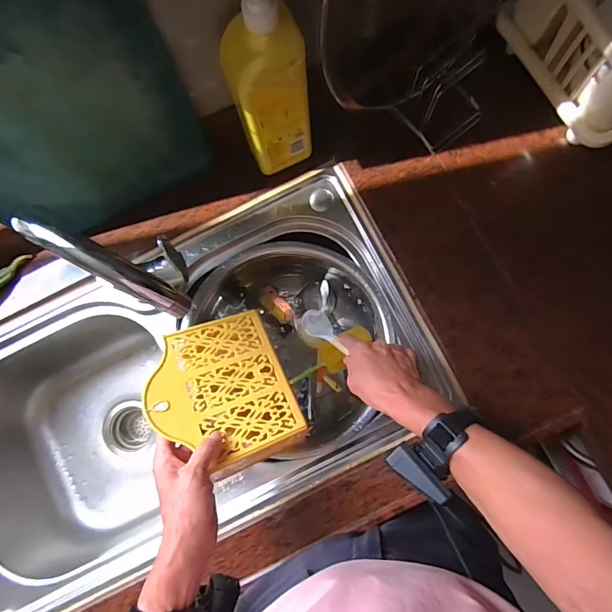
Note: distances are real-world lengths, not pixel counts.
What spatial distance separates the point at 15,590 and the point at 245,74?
76.9cm

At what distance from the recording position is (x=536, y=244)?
1.995 feet

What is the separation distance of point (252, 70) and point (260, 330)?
0.30m

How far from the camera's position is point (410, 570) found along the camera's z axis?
0.35 metres

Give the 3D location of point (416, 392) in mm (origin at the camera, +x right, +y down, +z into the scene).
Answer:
(124, 98, 448)

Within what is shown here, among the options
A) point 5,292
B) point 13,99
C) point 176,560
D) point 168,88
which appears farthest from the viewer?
point 5,292

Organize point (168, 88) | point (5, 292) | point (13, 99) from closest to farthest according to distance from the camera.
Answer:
point (13, 99), point (168, 88), point (5, 292)

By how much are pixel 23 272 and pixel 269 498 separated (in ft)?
1.67

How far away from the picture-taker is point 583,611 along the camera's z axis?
279 millimetres

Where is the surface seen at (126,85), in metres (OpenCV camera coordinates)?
(-0.198, -0.243, 0.458)

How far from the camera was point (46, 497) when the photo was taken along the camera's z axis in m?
0.72

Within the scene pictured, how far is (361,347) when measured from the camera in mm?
506

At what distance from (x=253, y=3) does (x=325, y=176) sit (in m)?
0.27

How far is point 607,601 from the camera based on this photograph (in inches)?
10.39

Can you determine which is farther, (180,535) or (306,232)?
(306,232)

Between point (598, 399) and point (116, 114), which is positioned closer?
point (116, 114)

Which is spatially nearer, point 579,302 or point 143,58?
point 143,58

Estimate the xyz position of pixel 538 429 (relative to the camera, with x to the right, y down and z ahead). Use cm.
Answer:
(32.4, 17.3, 55.3)

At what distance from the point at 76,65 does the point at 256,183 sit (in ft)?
0.92

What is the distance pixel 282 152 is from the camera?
0.58 metres

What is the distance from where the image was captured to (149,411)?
454 millimetres

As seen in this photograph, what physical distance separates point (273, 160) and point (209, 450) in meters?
0.41

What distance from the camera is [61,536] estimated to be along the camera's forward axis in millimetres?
690
